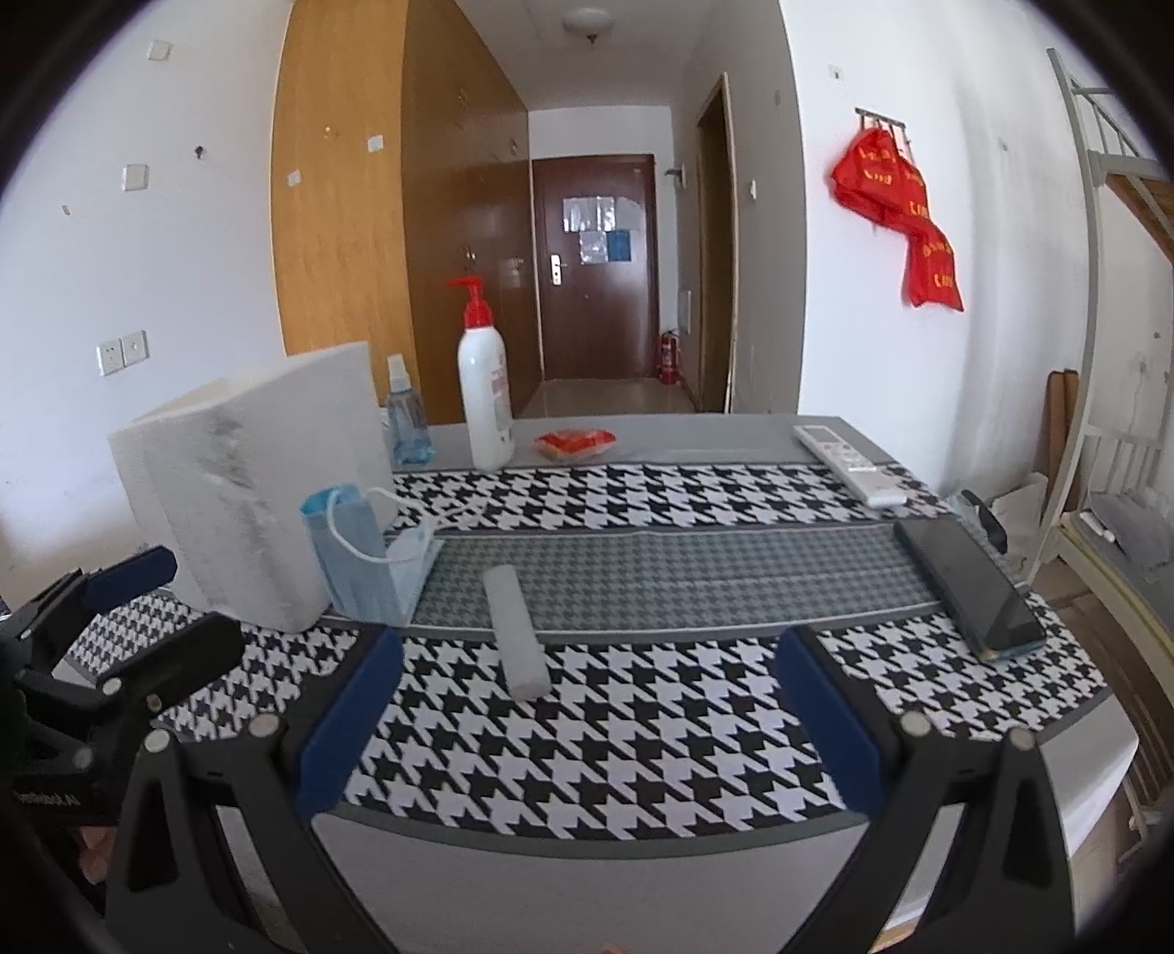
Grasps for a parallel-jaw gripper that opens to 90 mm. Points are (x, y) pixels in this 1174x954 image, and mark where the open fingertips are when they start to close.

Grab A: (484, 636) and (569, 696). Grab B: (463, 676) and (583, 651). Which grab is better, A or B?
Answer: B

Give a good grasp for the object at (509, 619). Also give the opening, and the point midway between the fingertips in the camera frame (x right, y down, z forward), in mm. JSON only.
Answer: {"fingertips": [[477, 637], [548, 622]], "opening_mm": 44, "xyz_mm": [-45, 77, 256]}

